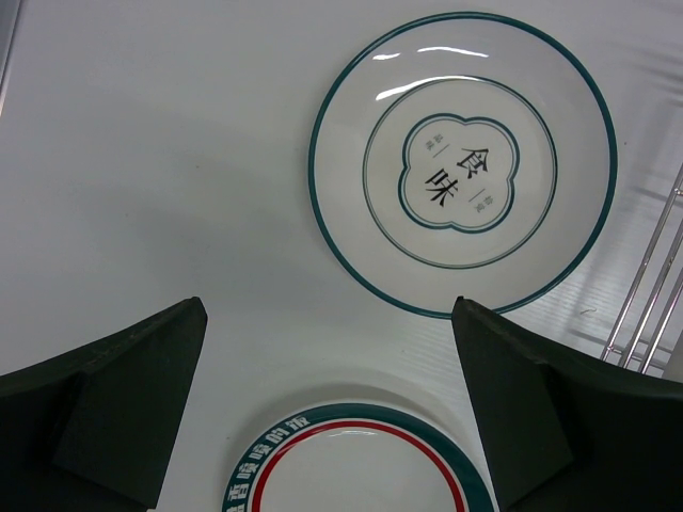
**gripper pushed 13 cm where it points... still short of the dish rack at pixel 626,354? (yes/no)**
no

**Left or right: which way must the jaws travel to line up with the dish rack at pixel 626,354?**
right

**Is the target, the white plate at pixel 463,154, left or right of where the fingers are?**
right

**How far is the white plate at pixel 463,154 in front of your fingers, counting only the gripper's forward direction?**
about 15.8 cm

